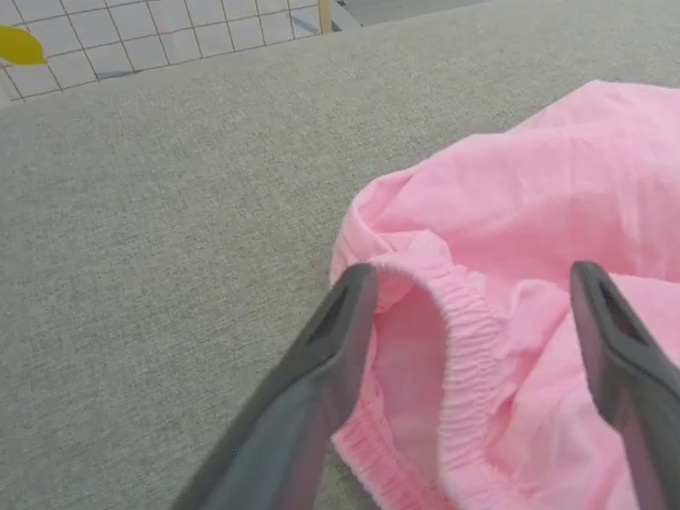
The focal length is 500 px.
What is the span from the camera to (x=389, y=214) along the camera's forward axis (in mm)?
196

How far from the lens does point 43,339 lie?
0.659ft

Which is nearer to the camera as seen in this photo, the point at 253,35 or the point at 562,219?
the point at 562,219

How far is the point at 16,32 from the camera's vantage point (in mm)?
727

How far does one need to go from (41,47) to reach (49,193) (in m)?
0.626

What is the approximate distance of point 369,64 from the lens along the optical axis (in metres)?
0.315

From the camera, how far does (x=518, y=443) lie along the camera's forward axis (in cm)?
13.0

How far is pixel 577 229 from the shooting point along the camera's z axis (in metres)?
0.184

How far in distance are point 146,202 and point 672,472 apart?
22.9 centimetres

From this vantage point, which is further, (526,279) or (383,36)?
(383,36)

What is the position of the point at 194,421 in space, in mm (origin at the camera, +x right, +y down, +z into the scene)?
(-47, 55, 179)

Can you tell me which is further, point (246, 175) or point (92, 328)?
point (246, 175)

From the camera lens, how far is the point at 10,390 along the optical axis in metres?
0.190

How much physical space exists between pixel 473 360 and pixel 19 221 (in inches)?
8.03

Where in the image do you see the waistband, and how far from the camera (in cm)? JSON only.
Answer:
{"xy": [463, 346], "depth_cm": 13.2}

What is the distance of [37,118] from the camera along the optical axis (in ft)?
0.940

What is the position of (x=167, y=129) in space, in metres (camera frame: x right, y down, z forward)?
(-0.087, -0.066, 0.277)
